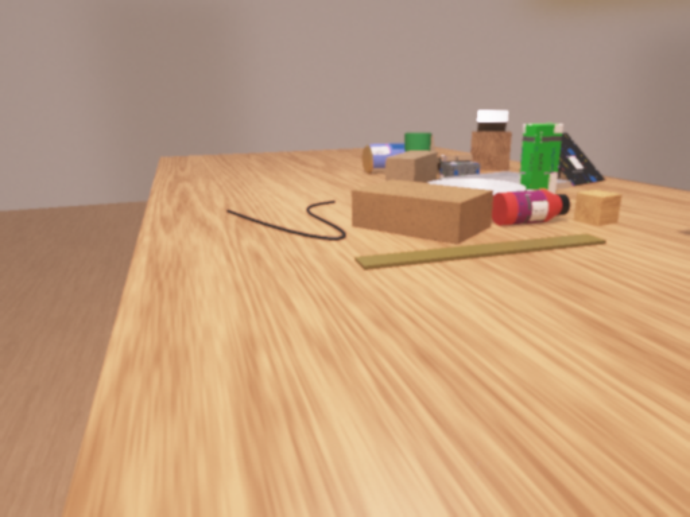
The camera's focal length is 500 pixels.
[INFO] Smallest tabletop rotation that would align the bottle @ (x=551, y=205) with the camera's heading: 76 degrees
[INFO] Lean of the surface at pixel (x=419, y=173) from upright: 0 degrees
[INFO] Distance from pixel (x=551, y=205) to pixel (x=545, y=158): 0.18 metres
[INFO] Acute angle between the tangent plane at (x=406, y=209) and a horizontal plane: 90 degrees
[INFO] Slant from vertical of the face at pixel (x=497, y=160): 0 degrees
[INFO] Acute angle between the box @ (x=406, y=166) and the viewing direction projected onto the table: 28 degrees
